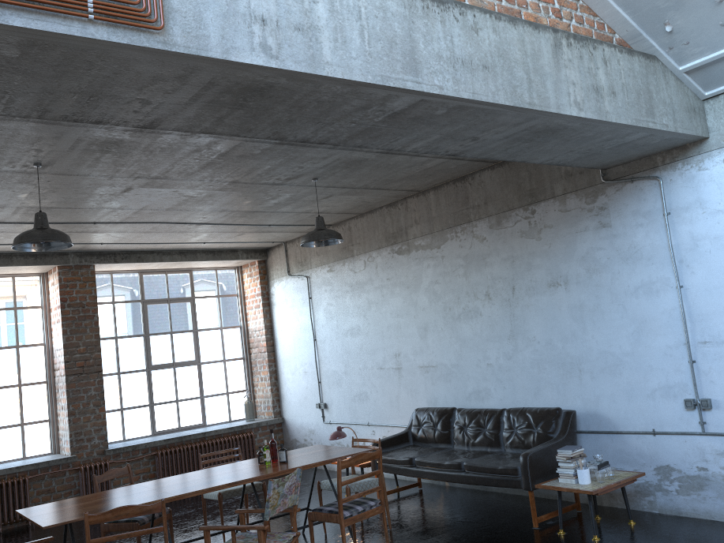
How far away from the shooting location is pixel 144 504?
5.74 m

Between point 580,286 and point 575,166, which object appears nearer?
point 575,166

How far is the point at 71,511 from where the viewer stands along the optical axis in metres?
5.78

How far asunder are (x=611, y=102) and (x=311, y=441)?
8.18 m

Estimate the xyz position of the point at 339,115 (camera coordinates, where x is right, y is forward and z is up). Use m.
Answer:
(-0.14, 4.48, 1.00)

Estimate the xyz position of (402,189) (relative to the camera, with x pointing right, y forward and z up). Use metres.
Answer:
(0.53, 9.17, 1.07)

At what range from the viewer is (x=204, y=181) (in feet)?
24.8

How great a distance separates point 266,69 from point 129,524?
511cm

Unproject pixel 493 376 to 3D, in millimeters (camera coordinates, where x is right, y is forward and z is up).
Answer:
(1586, 8480, -1266)

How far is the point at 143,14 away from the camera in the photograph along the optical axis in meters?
3.18

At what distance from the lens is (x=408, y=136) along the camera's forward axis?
5112mm

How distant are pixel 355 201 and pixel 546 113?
484 centimetres

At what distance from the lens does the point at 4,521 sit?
31.9 feet

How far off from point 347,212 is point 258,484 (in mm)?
4157

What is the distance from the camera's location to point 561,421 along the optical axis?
7374mm

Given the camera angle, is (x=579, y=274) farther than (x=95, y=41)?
Yes

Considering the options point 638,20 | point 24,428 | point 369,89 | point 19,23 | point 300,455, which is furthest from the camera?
point 24,428

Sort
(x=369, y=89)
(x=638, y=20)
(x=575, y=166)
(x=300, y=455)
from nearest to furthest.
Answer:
(x=369, y=89)
(x=638, y=20)
(x=575, y=166)
(x=300, y=455)

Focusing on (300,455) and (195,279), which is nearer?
(300,455)

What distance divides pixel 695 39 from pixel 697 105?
0.72 meters

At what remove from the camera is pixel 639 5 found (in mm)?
5502

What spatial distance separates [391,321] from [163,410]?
4.75 metres

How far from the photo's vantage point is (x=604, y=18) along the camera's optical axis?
18.6ft
